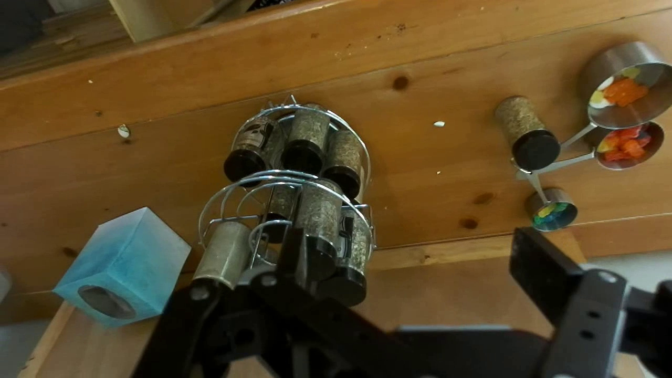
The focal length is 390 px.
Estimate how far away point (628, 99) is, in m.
0.44
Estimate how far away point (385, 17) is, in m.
0.41
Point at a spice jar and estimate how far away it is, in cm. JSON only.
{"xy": [533, 142], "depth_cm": 39.6}
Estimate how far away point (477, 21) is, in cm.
40.5
